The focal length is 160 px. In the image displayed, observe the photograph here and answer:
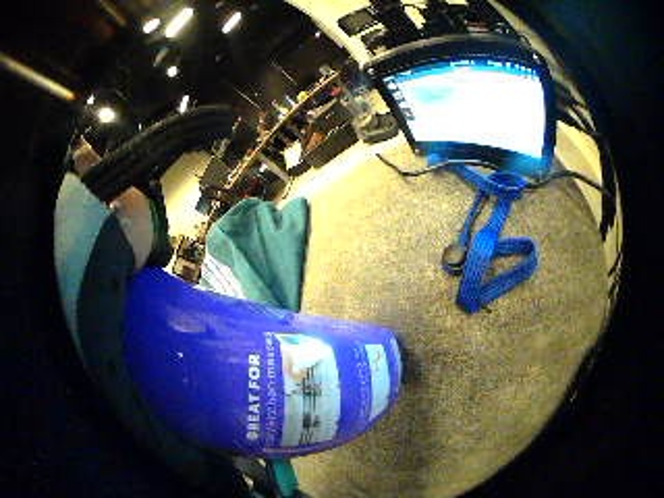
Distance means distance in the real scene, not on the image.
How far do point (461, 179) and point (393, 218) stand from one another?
0.066 m

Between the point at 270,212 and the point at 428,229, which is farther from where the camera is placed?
the point at 270,212

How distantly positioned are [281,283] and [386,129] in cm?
123.9

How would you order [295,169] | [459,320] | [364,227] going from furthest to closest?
[295,169] > [364,227] > [459,320]

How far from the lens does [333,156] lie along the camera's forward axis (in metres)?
1.407

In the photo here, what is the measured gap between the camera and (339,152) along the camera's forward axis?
1.370 m

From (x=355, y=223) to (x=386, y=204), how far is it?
36mm

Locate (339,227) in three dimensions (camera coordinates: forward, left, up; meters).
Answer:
(0.172, -0.003, 0.014)

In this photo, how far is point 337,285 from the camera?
140 mm

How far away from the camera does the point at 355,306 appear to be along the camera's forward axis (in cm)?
12.0

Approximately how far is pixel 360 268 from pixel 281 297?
89mm

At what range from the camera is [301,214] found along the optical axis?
0.207m

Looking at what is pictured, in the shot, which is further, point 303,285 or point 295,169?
point 295,169

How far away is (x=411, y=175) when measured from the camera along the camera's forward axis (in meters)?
0.110

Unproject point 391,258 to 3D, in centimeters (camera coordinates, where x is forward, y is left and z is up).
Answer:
(11.7, -4.2, -1.4)

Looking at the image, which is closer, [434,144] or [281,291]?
[434,144]

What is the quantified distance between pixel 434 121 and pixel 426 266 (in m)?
0.109

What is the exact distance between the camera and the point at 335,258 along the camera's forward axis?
0.156 m

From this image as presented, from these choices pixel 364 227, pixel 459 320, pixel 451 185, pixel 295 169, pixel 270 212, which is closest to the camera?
pixel 459 320

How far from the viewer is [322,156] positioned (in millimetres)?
1397

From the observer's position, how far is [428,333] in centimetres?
7.7

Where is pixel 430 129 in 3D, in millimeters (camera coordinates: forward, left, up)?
(97, -76, 89)
